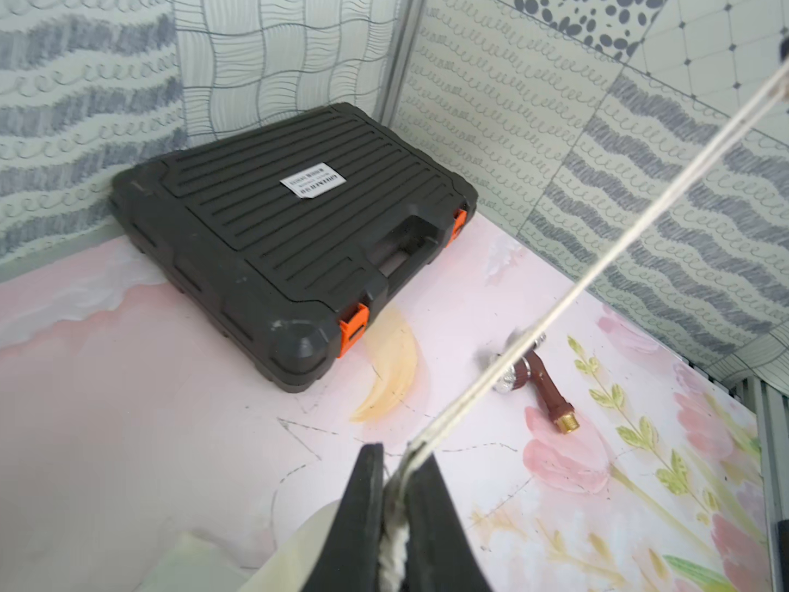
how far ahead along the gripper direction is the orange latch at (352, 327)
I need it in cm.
21.5 cm

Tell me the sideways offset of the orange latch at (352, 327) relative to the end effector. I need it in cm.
3.9 cm left

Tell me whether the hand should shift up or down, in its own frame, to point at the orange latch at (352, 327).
down

